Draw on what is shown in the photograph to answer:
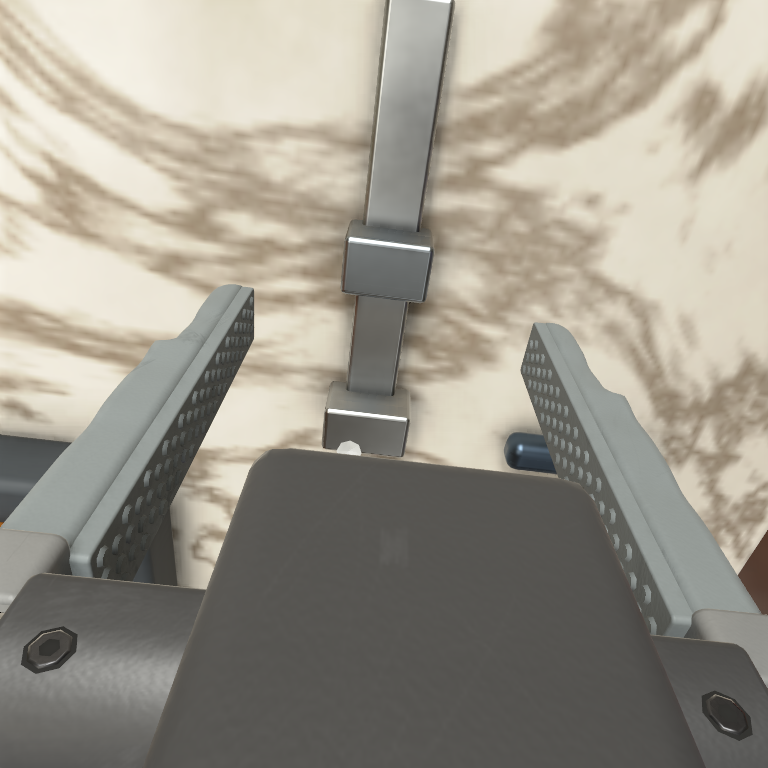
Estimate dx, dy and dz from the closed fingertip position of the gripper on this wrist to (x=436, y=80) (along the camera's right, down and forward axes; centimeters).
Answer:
(2.1, -11.9, 8.4)

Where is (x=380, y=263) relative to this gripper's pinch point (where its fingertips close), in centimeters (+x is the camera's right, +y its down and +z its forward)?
(-0.4, -4.2, 10.6)

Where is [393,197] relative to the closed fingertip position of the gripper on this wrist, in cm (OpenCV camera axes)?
(0.2, -7.6, 11.1)

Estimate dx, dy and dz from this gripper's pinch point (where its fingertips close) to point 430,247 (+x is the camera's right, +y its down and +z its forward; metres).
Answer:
(0.020, -0.049, 0.103)

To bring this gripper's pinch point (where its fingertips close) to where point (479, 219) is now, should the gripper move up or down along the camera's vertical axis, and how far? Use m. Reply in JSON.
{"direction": "up", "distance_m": 0.070}

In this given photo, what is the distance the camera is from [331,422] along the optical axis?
1.063 feet

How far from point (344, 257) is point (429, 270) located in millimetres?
42

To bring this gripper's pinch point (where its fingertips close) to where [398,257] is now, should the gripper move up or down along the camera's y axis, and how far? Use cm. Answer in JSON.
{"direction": "up", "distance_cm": 4.5}

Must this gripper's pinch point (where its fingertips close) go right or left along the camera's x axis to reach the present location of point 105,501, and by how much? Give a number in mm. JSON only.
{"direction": "left", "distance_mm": 45}

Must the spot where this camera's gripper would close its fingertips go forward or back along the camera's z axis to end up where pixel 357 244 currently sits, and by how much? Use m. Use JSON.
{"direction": "forward", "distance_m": 0.102}

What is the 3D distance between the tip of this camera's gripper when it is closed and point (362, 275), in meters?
0.12

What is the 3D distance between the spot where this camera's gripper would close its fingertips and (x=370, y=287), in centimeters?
11.7

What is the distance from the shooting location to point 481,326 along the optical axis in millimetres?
327

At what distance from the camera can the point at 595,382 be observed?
0.14 metres

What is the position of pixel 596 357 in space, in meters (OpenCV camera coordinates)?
(0.126, -0.016, 0.335)

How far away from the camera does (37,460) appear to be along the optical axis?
356mm

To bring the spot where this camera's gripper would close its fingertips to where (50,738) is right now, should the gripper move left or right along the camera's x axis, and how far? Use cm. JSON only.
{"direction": "left", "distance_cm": 3.1}

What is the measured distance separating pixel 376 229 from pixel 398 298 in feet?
0.12

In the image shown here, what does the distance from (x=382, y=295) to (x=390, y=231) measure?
0.106 ft

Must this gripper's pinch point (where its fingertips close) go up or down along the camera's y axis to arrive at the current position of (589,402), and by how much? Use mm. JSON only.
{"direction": "down", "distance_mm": 20}
